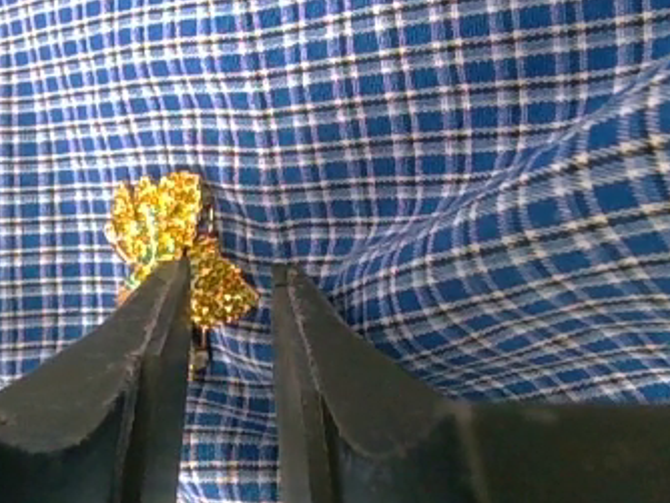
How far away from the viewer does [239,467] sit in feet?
0.51

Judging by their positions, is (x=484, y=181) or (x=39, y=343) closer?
(x=484, y=181)

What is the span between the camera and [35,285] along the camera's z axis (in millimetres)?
184

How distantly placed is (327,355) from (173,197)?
68 mm

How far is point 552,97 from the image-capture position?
12.2cm

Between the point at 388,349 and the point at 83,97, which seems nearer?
the point at 388,349

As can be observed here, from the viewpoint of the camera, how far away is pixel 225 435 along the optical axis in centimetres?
15.7

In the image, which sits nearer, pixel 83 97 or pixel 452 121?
pixel 452 121

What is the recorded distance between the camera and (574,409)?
0.04 m

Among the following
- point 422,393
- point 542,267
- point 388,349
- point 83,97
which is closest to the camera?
point 422,393

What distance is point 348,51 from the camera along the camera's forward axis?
0.13 metres

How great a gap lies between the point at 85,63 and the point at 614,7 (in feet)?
0.34

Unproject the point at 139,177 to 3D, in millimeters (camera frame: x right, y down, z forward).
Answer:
(-41, -16, 162)

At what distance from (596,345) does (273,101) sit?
66 millimetres

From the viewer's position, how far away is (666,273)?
0.10 m

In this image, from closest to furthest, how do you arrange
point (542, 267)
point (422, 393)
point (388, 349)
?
point (422, 393), point (542, 267), point (388, 349)

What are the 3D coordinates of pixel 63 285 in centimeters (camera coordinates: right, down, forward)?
(-6.4, 0.8, 18.2)

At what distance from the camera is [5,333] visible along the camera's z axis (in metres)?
0.19

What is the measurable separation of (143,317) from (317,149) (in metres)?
0.05

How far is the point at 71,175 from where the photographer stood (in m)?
0.17

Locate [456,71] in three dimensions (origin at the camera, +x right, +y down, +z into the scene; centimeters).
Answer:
(1.9, -2.9, 12.5)

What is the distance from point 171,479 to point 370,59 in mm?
74

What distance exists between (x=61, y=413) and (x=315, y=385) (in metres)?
0.03
